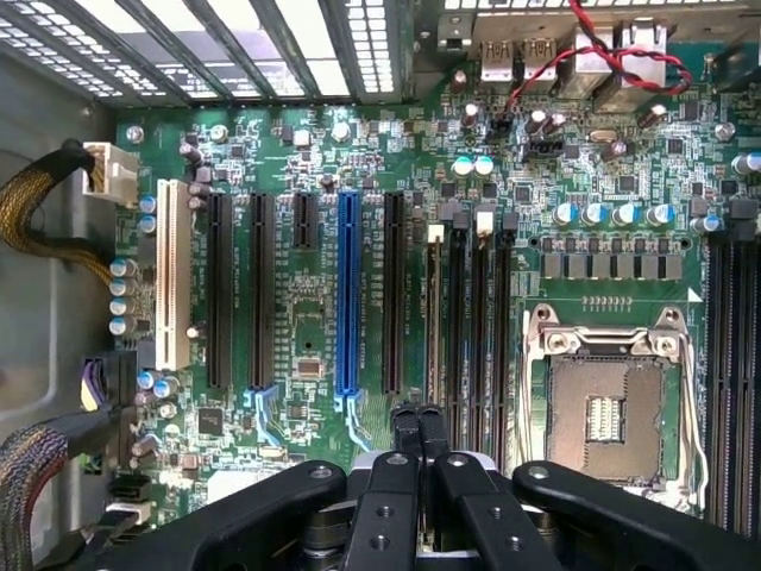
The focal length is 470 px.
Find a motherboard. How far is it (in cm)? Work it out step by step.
Position in the image: (326, 267)
Opposite edges: (112, 291), (707, 277)
Span in pixels = sqrt((707 - 112)^2 + (291 - 277)^2) = 595 px
Real span ≈ 26.8 cm
Depth = focal length * real span / span in pixels = 470 * 26.8 / 595 = 21.2 cm
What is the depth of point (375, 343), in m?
0.216
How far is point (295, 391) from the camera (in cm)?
21.9
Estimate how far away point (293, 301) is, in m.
0.219
